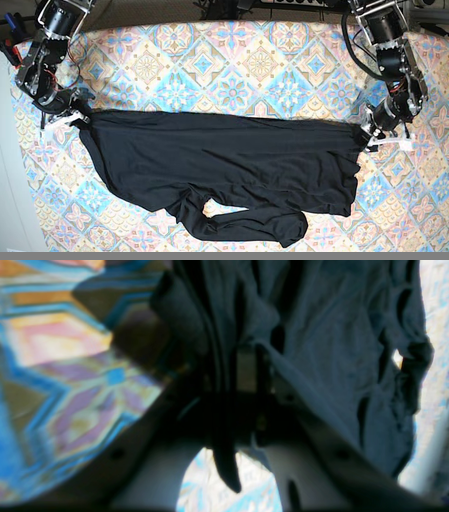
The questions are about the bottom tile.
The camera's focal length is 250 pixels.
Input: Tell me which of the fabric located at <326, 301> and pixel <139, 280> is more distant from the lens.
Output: The fabric located at <326, 301>
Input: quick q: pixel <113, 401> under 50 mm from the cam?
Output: No
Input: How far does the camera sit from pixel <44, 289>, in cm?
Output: 9.8 cm
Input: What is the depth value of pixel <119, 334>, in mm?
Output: 118 mm
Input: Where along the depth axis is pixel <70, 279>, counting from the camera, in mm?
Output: 102 mm
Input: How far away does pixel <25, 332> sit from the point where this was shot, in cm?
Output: 9.9 cm
